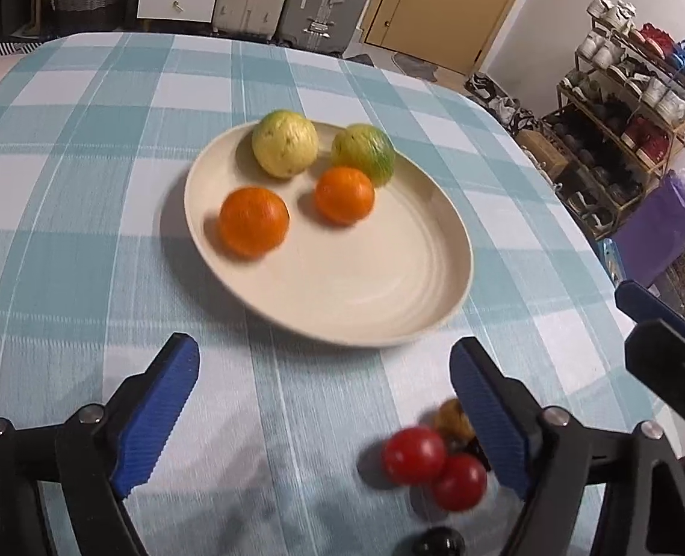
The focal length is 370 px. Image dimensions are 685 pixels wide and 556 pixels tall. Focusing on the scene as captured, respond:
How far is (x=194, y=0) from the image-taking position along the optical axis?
1.181 meters

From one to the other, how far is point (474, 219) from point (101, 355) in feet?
1.117

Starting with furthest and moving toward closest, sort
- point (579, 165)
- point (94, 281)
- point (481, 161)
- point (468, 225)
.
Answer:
1. point (579, 165)
2. point (481, 161)
3. point (468, 225)
4. point (94, 281)

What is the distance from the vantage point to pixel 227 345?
0.196 metres

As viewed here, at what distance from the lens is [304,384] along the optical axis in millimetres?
198

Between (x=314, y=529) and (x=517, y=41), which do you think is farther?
(x=517, y=41)

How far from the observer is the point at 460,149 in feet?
1.454

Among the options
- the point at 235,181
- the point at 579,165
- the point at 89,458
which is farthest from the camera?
the point at 579,165

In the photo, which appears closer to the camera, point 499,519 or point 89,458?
point 89,458

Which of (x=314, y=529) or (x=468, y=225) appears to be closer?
(x=314, y=529)

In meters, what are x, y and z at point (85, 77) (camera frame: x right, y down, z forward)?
(-0.284, -0.214, 0.289)

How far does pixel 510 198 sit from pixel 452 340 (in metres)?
0.253

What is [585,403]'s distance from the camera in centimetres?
26.2

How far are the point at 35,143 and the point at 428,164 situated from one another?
0.400 meters

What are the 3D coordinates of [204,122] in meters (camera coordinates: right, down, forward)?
(-0.127, -0.141, 0.302)

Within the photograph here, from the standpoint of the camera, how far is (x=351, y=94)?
0.432m

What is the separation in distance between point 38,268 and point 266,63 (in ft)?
1.230

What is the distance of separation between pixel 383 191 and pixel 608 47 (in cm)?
180.4

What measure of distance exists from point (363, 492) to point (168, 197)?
0.746 ft

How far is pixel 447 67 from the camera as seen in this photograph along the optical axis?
234.0 cm

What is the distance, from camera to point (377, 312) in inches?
9.55

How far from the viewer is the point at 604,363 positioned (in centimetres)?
30.1

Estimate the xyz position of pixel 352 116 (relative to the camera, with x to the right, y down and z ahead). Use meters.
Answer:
(0.013, -0.185, 0.397)
